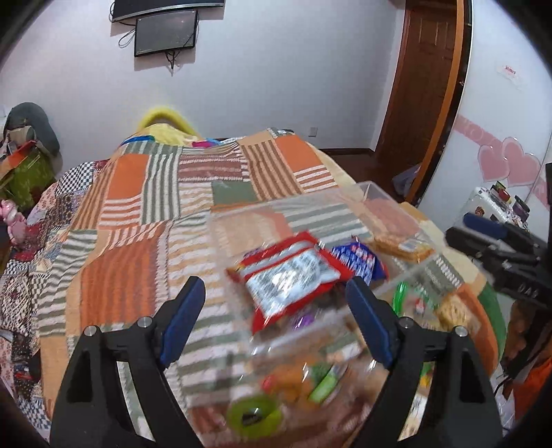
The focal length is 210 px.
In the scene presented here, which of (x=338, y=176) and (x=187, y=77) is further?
(x=187, y=77)

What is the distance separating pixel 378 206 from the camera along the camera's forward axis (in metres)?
0.304

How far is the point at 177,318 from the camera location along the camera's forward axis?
7.5 centimetres

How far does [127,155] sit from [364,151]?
231.5cm

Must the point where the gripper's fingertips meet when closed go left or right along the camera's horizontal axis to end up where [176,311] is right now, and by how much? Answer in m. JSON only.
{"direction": "left", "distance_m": 0.043}

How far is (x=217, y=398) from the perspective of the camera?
0.149m

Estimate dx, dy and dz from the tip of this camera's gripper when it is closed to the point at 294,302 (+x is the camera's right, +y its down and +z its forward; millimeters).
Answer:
(16, 35, 48)

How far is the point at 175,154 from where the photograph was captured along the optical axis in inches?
22.97

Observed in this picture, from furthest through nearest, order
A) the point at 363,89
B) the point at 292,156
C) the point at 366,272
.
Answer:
the point at 363,89
the point at 292,156
the point at 366,272

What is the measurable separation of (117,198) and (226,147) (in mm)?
392

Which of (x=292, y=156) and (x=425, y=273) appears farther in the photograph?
(x=292, y=156)

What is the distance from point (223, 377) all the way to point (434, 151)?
139.2 cm

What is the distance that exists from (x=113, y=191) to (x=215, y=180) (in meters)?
0.296

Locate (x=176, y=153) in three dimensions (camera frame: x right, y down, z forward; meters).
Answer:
(-0.320, -0.225, 0.600)

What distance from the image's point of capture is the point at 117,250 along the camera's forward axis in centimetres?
30.2

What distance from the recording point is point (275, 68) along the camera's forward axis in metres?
1.254

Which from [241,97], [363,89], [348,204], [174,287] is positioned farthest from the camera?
[363,89]

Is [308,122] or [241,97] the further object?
[308,122]

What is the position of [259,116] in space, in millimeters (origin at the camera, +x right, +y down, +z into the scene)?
(-134, -823, 1488)

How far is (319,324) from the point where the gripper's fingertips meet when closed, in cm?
5.6

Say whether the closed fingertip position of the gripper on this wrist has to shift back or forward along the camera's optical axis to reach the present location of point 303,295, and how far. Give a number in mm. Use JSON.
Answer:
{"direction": "forward", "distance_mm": 51}

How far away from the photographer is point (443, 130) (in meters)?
0.851

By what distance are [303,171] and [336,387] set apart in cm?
55.1

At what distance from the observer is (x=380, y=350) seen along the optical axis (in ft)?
0.212

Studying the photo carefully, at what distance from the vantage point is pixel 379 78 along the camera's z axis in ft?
5.236

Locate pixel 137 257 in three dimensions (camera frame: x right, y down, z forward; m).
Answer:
(-0.218, 0.053, 0.278)

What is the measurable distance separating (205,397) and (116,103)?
61.75 inches
